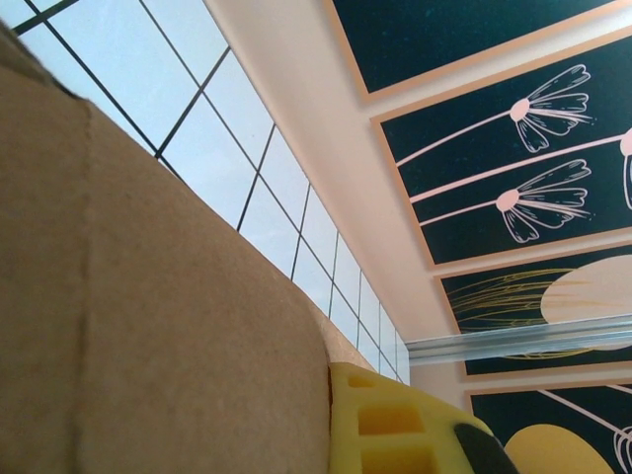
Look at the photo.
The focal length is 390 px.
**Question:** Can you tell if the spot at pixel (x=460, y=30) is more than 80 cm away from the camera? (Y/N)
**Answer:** N.

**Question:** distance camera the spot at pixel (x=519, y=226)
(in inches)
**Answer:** The depth is 24.2 in.

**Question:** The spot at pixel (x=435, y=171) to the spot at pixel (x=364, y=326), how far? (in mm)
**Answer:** roughly 262 mm

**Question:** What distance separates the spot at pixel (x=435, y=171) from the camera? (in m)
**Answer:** Estimated at 0.556 m.

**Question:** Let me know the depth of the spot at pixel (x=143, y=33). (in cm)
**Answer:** It's 29.7 cm away.

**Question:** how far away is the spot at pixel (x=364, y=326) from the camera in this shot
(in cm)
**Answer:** It's about 62.2 cm away.

